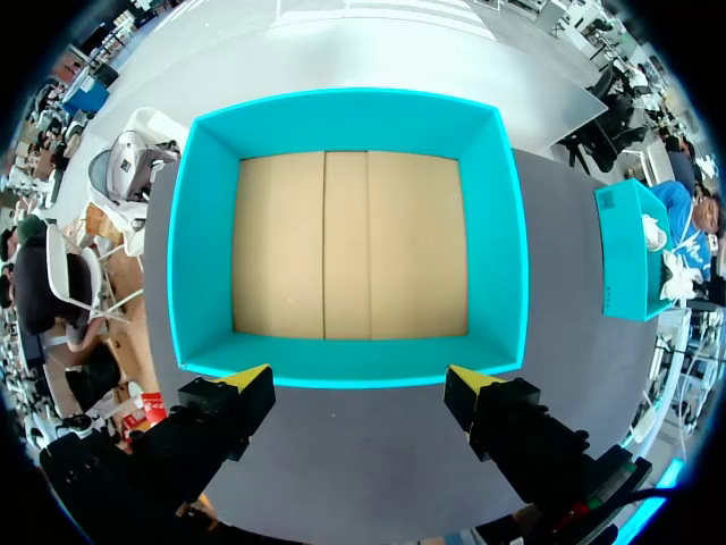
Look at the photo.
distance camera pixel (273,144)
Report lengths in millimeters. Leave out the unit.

297

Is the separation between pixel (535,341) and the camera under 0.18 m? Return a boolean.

false

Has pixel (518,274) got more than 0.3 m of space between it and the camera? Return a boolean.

false

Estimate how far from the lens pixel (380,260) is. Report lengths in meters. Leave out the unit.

0.332

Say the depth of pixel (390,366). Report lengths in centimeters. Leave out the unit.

23.3

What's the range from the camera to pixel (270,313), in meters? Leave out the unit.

0.330

